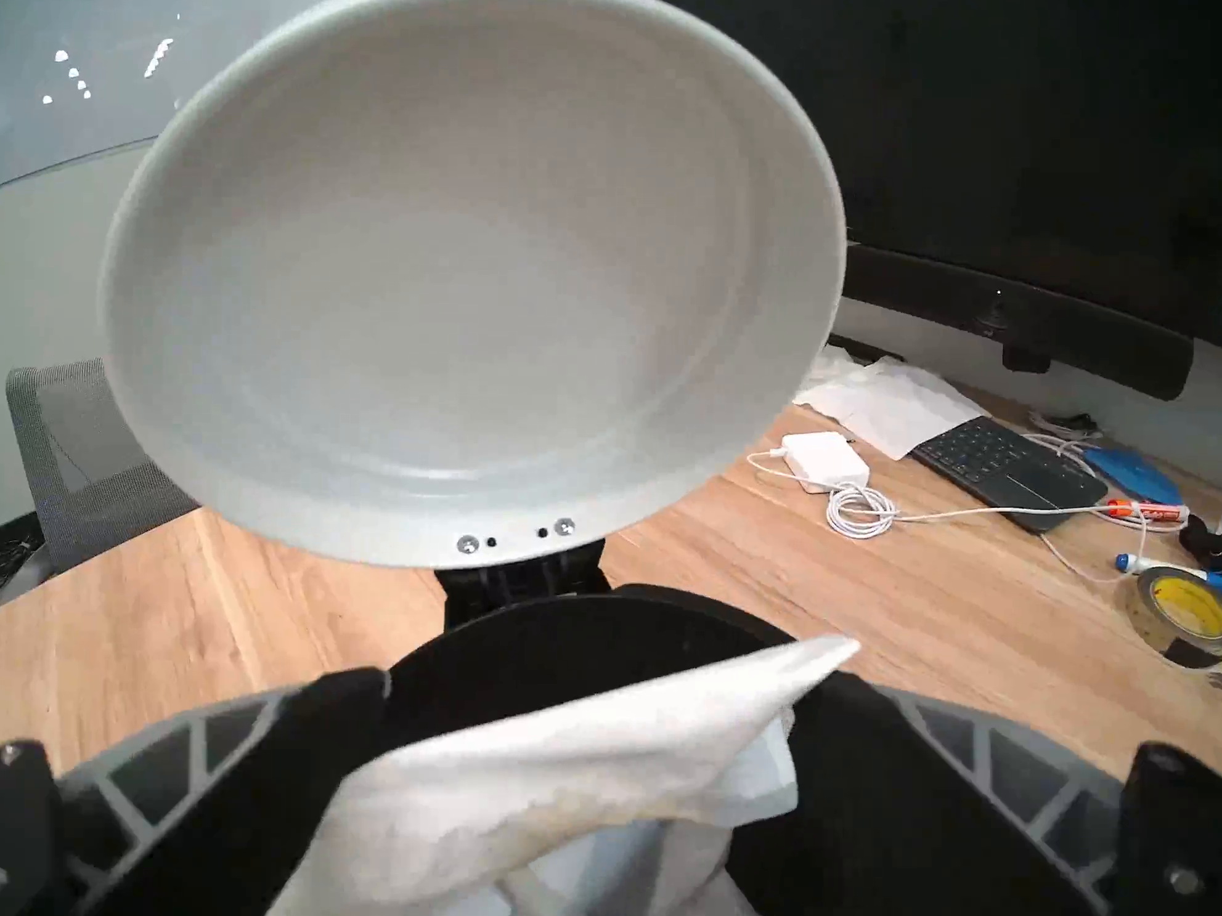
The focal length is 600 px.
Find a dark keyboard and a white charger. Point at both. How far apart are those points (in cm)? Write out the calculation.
Dark keyboard: pixel (982, 456), depth ≈ 67.1 cm
White charger: pixel (823, 456), depth ≈ 68.4 cm
Difference across the image ≈ 19.3 cm
Depth difference = 68.4 − 67.1 = 1.3 cm
Distance = √(difference across the image² + depth difference²) = √(19.3² + 1.3²) = 19.3 cm
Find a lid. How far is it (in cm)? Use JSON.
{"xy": [468, 274], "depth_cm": 15.7}
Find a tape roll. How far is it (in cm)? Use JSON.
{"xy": [1179, 613], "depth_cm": 45.2}
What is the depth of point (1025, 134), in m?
0.565
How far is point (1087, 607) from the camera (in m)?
0.496
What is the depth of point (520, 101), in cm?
11.1
